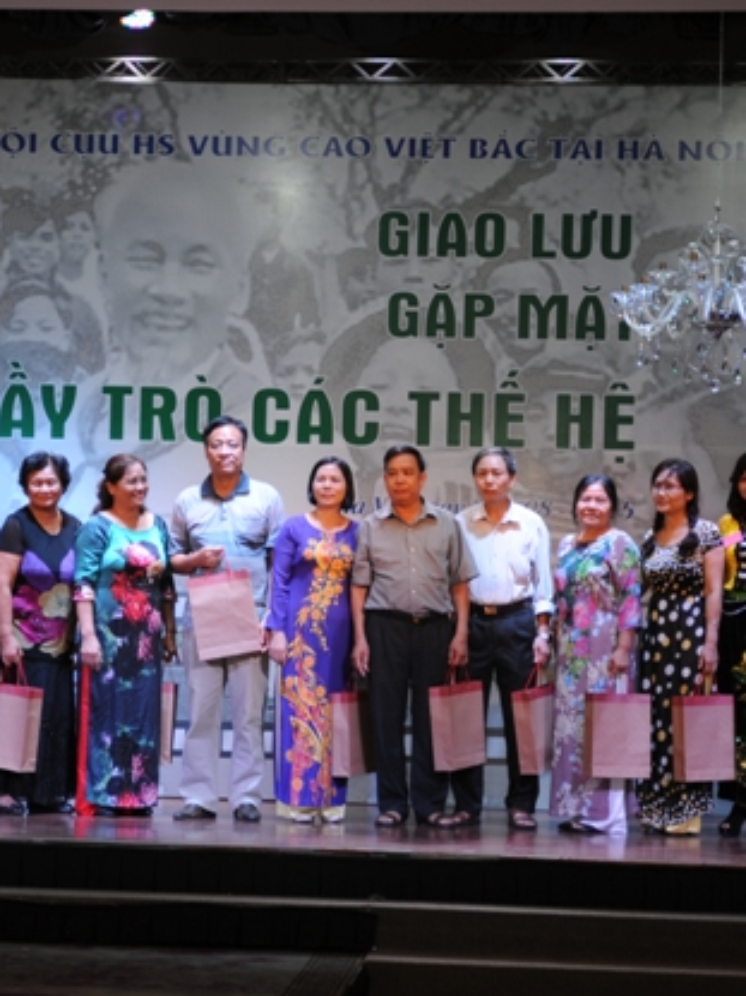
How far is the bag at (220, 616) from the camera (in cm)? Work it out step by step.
Edge pixels: (218, 572), (231, 657)
Real size ≈ 37.2 cm
Size in the image = √((231 - 218)² + (657 - 572)²) = 86 px
Focal length ≈ 2740 px
Distance = focal length × real size / size in the image = 2740 × 37.2 / 86 = 1185.2 cm
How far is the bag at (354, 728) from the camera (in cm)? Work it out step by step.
Edge pixels: (352, 689), (352, 777)
Real size ≈ 39.1 cm
Size in the image = 777 - 689 = 88 px
Distance = focal length × real size / size in the image = 2740 × 39.1 / 88 = 1217.4 cm
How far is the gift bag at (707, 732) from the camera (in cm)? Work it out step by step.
Edge pixels: (703, 695), (703, 782)
Real size ≈ 37.7 cm
Size in the image = 782 - 695 = 87 px
Distance = focal length × real size / size in the image = 2740 × 37.7 / 87 = 1187.3 cm
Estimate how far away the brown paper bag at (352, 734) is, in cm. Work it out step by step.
Edge pixels: (352, 689), (351, 777)
Real size ≈ 38.9 cm
Size in the image = √((352 - 351)² + (777 - 689)²) = 88 px
Distance = focal length × real size / size in the image = 2740 × 38.9 / 88 = 1211.2 cm
